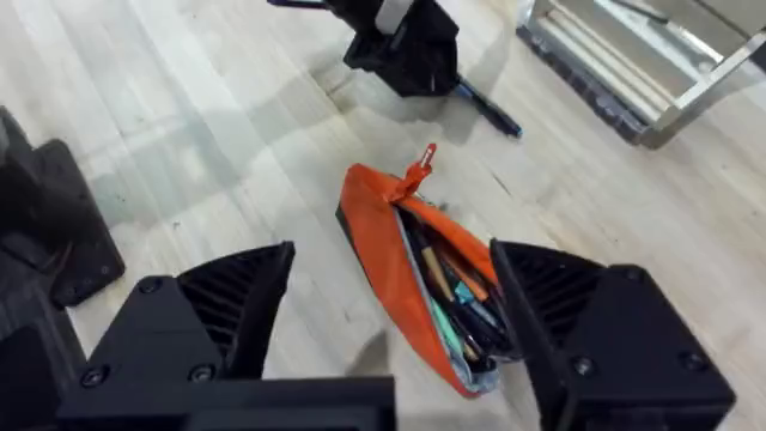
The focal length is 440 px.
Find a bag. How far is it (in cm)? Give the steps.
Location: (411, 244)
Opposite edges: (382, 172), (491, 390)
Size in pixels = √((491 - 382)² + (390 - 172)²) = 244 px
True size ≈ 20.5 cm
Depth = focal length × true size / size in pixels = 440 × 20.5 / 244 = 37.0 cm
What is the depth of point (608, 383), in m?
0.100
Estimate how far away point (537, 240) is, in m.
0.444
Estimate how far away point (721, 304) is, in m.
0.411
